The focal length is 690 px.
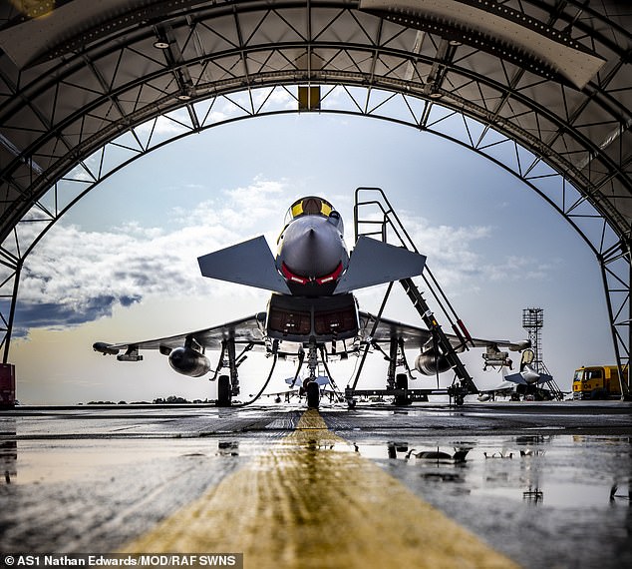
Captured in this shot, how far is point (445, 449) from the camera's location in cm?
331

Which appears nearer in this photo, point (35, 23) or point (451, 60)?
point (35, 23)

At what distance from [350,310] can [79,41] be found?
8.79 metres

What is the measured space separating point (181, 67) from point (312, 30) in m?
4.21

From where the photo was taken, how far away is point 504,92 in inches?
858

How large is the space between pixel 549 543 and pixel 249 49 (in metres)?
21.3

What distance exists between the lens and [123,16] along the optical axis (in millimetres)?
15945

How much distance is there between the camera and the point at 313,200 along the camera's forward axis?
15.5 meters

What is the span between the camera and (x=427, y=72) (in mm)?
23281

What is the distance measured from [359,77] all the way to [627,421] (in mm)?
18261

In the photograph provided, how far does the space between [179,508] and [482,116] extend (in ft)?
78.7

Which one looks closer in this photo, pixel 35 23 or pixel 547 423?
pixel 547 423

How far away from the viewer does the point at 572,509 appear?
56.2 inches

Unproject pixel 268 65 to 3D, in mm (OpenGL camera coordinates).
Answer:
(-1604, 7411, -23359)

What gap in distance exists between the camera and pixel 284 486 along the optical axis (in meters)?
1.85

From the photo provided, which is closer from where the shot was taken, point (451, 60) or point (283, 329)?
point (283, 329)

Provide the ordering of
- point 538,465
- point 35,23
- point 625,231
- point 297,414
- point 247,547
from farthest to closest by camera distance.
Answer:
1. point 625,231
2. point 35,23
3. point 297,414
4. point 538,465
5. point 247,547

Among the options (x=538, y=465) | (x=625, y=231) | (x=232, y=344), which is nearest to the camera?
(x=538, y=465)

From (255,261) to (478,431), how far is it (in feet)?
27.6

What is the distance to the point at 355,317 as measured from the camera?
1480 centimetres

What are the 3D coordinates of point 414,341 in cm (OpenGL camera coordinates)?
(371, -216, -2605)

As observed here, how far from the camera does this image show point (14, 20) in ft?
46.9

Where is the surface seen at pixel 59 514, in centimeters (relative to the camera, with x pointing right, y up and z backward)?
(-53, -48, -143)
